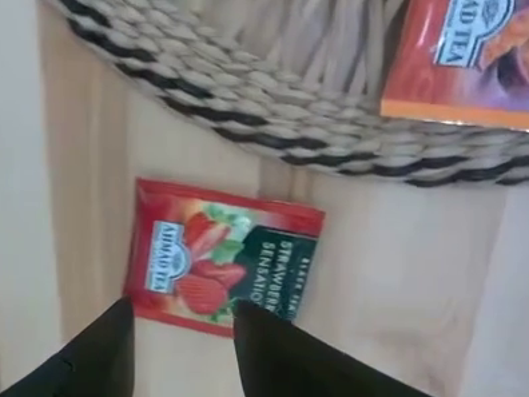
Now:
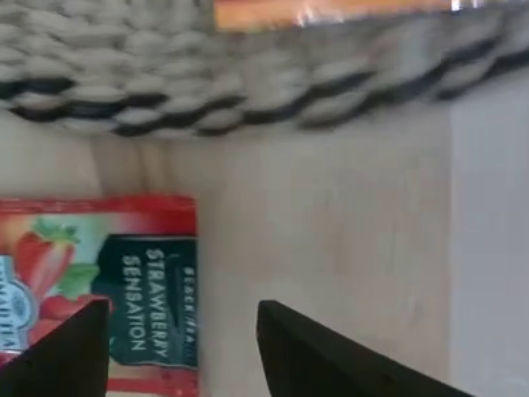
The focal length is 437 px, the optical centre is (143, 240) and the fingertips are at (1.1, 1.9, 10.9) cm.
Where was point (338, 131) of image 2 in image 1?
[432, 189]
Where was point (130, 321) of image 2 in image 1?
[253, 287]
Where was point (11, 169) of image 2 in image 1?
[200, 166]
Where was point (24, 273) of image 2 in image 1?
[189, 239]
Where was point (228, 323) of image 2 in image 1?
[322, 302]
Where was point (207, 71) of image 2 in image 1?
[359, 134]
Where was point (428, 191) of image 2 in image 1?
[481, 240]
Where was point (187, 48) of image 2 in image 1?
[351, 118]
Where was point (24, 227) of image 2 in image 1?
[198, 208]
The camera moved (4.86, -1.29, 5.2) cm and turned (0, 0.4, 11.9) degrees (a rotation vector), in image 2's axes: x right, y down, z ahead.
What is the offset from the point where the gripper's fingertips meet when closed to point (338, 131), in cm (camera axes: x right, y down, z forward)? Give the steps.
Match in image 1: (432, 189)
Lens distortion: small
With the camera's turn undone = (432, 189) rotated by (0, -0.4, -11.9) degrees = (411, 131)
Disparity in x = 411 - 338 = 73 px
Pixels from centre = 411 - 143 = 268 px
Depth = (focal length * move right - pixels from centre * move ahead) / disparity = (437 * 4.86 - 268 * 5.2) / 73 = (2123.82 - 1393.6) / 73 = 730.22 / 73 = 10.0 cm
Right of the camera = (x - centre x) * depth / focal length = (338 - 143) * 10.0 / 437 = 4.5 cm
Down from the camera = (y - centre y) * depth / focal length = (131 - 240) * 10.0 / 437 = -2.5 cm
From the fingertips = (right, down, depth) - fingertips = (4.5, -2.5, 10.0) - (1.1, 1.9, 10.9) = (3.4, -4.4, -0.9) cm
Between the fingers? no
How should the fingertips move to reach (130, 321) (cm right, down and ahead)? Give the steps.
Match in image 1: (253, 287)
Lens distortion: small
With the camera's turn undone = (253, 287) rotated by (0, -0.4, -11.9) degrees = (257, 264)
Disparity in x = 257 - 130 = 127 px
Pixels from centre = 257 - 143 = 114 px
Depth = (focal length * move right - pixels from centre * move ahead) / disparity = (437 * 4.86 - 114 * 5.2) / 127 = (2123.82 - 592.8) / 127 = 1531.02 / 127 = 12.1 cm
Right of the camera = (x - centre x) * depth / focal length = (130 - 143) * 12.1 / 437 = -0.4 cm
Down from the camera = (y - centre y) * depth / focal length = (321 - 240) * 12.1 / 437 = 2.2 cm
From the fingertips = (right, down, depth) - fingertips = (-0.4, 2.2, 12.1) - (1.1, 1.9, 10.9) = (-1.5, 0.3, 1.2) cm
Between the fingers? maybe
